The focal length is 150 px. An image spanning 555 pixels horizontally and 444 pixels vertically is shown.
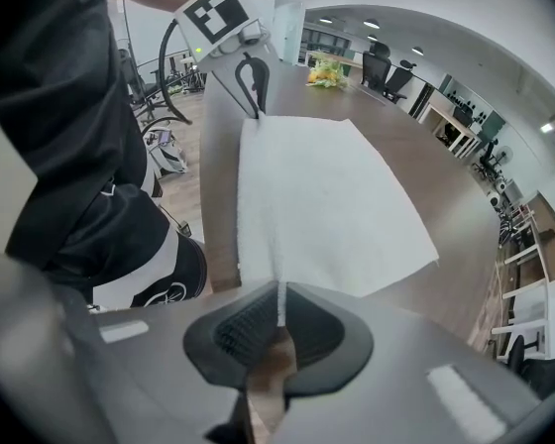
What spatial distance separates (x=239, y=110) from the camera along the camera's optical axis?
0.26m

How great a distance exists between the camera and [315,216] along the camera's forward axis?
15.1cm

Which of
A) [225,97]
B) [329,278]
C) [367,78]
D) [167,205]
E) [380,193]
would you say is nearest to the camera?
[329,278]

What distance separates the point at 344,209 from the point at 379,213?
48 mm

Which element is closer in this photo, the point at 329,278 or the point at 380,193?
the point at 329,278

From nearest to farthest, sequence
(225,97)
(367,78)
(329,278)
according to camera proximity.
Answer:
1. (329,278)
2. (225,97)
3. (367,78)

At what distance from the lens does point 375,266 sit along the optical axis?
5.09 inches

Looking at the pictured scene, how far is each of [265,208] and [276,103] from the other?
0.29 metres

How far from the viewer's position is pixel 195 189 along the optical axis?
3.543 feet

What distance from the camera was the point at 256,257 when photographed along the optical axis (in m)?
0.14

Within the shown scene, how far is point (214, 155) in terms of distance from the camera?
18.6 centimetres

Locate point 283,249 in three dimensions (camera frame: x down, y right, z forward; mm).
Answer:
(25, 6, 136)

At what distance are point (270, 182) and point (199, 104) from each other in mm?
2753

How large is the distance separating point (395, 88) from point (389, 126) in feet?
8.95

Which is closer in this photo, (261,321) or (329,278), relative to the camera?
(261,321)

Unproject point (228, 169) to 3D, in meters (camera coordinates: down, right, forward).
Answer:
(-0.064, -0.061, 0.175)

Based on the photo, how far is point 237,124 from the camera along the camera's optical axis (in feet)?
0.75

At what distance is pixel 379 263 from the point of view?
13.1cm

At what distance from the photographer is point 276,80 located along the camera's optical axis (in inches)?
15.38

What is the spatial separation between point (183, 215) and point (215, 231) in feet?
3.39

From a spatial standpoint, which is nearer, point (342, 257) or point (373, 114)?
point (342, 257)

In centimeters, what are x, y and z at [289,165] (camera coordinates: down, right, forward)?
(-7.4, 1.6, 18.4)
